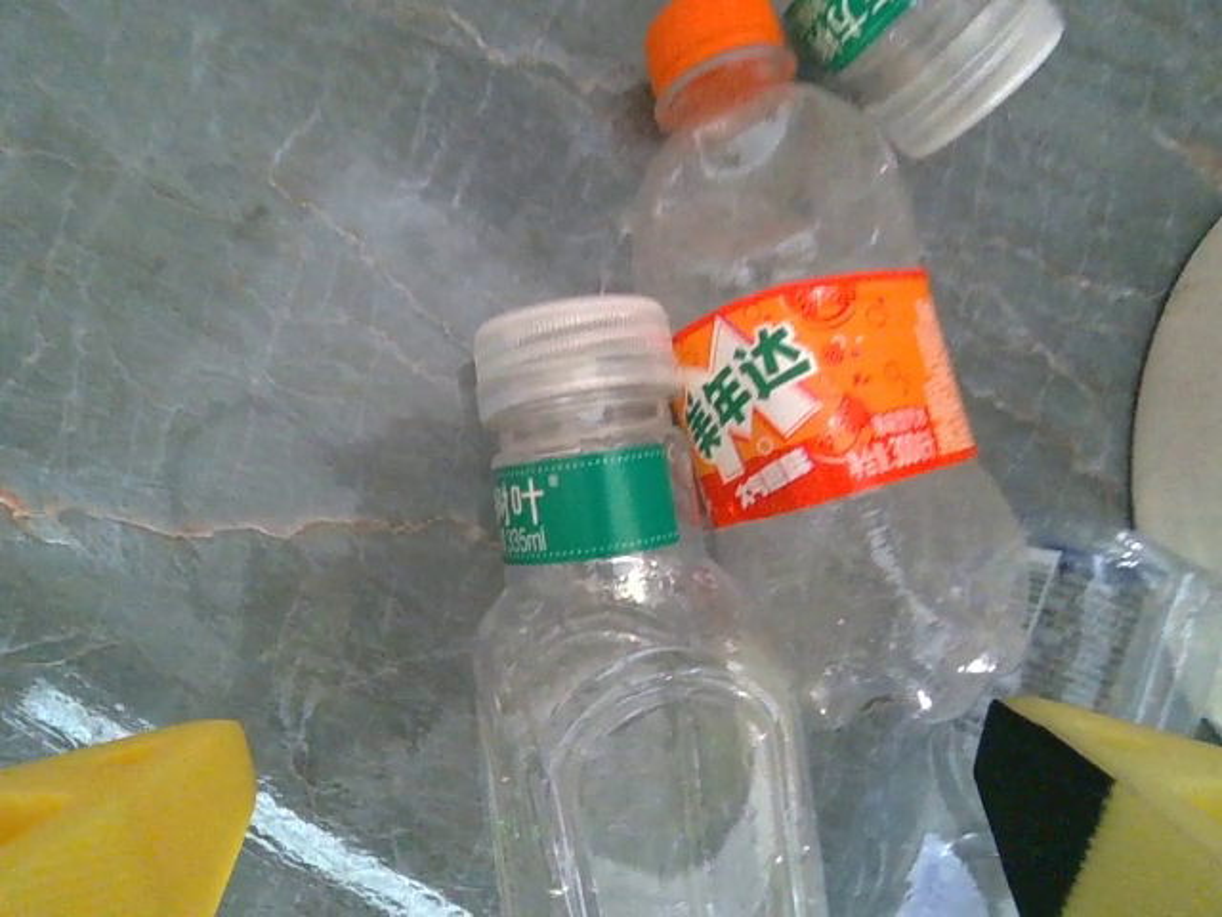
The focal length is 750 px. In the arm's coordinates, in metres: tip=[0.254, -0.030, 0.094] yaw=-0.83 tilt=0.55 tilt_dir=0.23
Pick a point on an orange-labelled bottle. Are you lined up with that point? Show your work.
Orange-labelled bottle: at (841, 440)
Where the gripper would land: (550, 665)
Gap right in the picture ≈ 0.052 m
Gap up in the picture ≈ 0.039 m
Picture right, in the arm's axes = (cos(yaw), sin(yaw)) = (cos(-0.83), sin(-0.83)) = (0.675, -0.738)
Picture up, in the arm's axes = (-sin(yaw), cos(yaw)) = (0.738, 0.675)
Move = gap right · picture right + gap up · picture up = 0.052 · (0.675, -0.738) + 0.039 · (0.738, 0.675) = (0.064, -0.012) m
New position = tip + move = (0.254, -0.030) + (0.064, -0.012) = (0.318, -0.042) m
Distance to move = √(0.064² + (-0.012)²) = 0.065 m
Lined up (within 0.02 m)? 0.065 ≥ 0.02, so no
